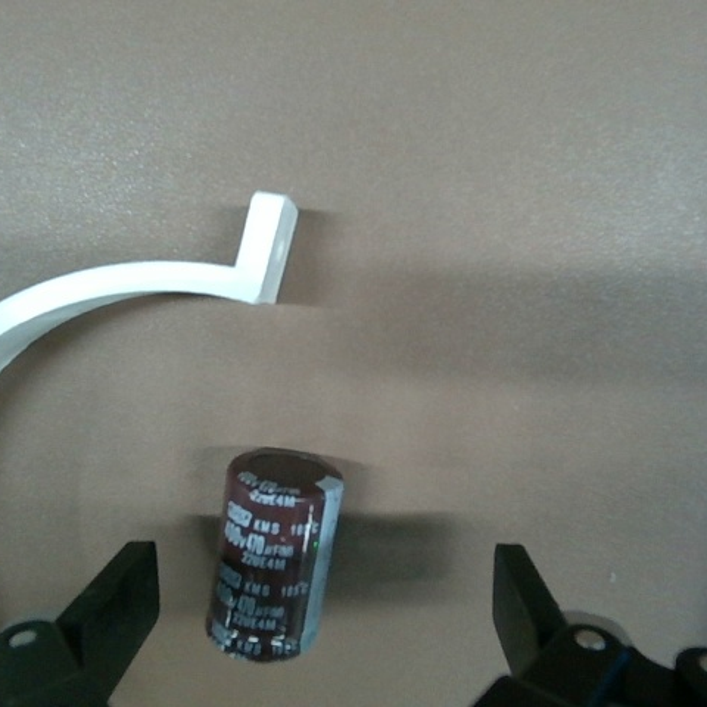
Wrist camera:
Q: Width across the dark cylindrical electrolytic capacitor, please. No need to be exact.
A: 3 cm
Q: The dark cylindrical electrolytic capacitor — how long is it? No need to be exact.
A: 5 cm
Q: What distance separates the dark cylindrical electrolytic capacitor from the camera? No need to be exact.
A: 13 cm
